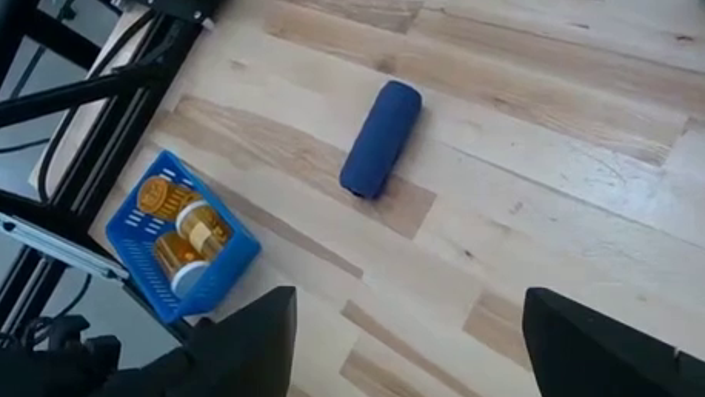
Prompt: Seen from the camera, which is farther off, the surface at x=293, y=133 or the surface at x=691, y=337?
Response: the surface at x=293, y=133

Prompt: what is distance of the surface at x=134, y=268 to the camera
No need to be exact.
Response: approximately 509 mm

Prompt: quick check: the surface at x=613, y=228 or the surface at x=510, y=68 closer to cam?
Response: the surface at x=613, y=228

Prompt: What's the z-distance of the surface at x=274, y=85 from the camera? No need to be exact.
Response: approximately 576 mm

